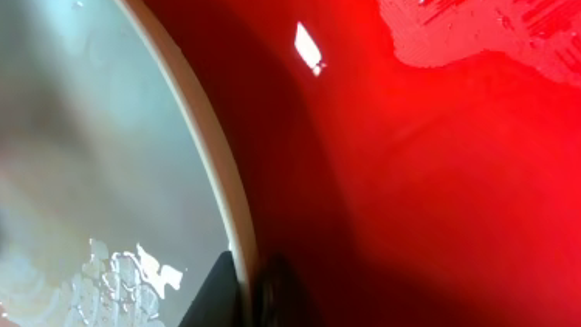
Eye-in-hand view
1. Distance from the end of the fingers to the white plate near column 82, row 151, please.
Roughly 5.2 cm.
